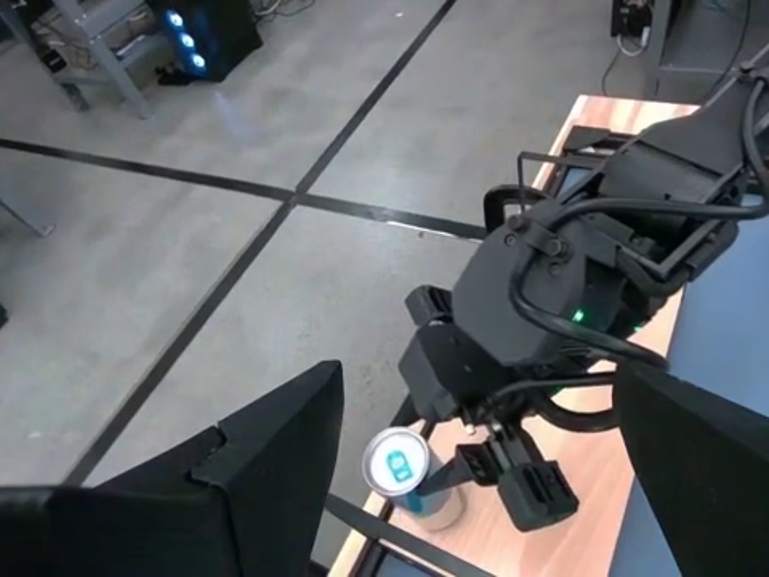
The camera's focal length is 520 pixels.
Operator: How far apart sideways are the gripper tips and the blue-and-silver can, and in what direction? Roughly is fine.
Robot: 34 millimeters left
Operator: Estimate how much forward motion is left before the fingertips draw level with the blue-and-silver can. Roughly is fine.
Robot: about 227 millimeters
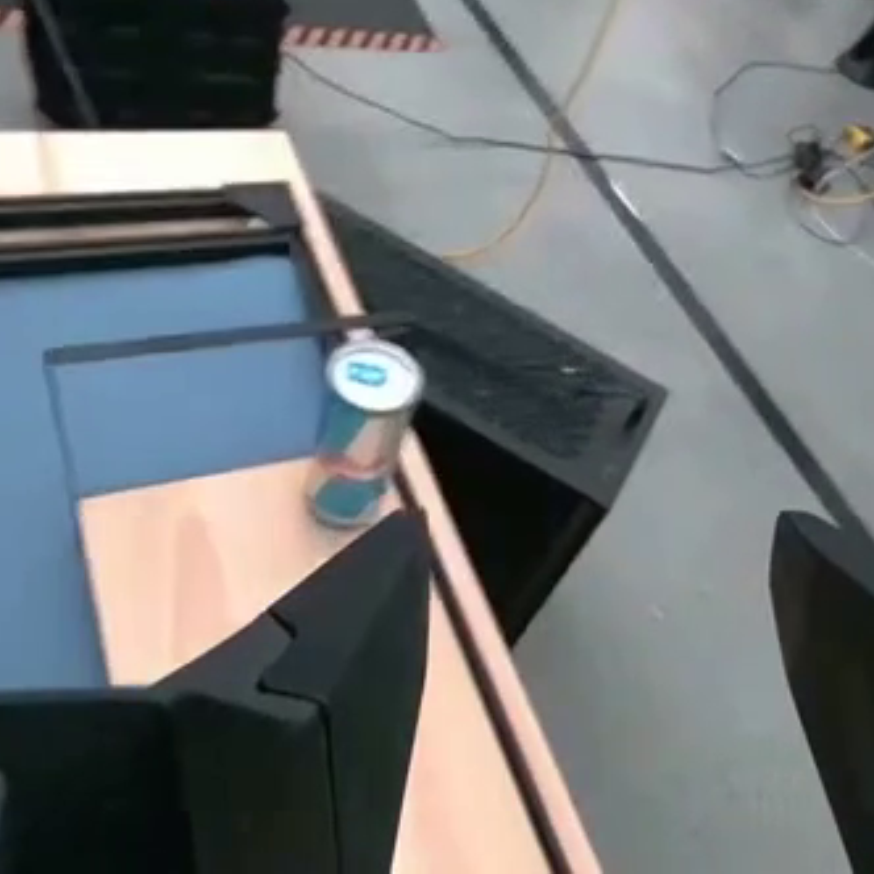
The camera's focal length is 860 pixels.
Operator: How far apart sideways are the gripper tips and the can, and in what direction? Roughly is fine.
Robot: 102 millimeters left
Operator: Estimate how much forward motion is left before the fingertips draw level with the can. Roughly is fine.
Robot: about 363 millimeters
